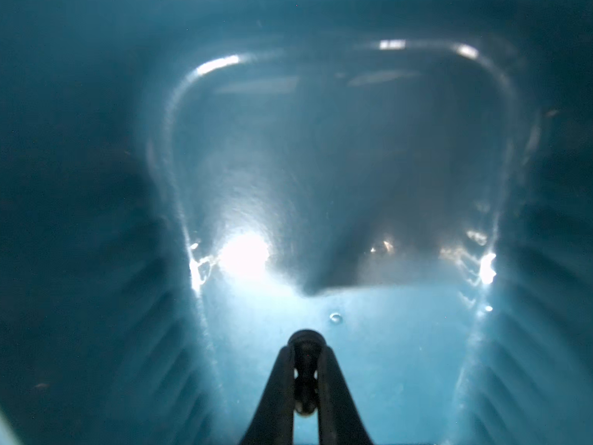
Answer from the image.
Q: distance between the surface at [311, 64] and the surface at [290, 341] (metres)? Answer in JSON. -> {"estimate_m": 0.091}
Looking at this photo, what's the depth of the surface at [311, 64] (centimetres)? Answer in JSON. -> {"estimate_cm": 8.4}
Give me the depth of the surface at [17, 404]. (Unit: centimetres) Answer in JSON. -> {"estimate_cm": 6.4}
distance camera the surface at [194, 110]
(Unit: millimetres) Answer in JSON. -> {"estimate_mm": 93}
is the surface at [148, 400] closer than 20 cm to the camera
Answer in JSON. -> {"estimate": true}
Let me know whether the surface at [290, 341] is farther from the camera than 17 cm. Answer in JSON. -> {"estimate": false}
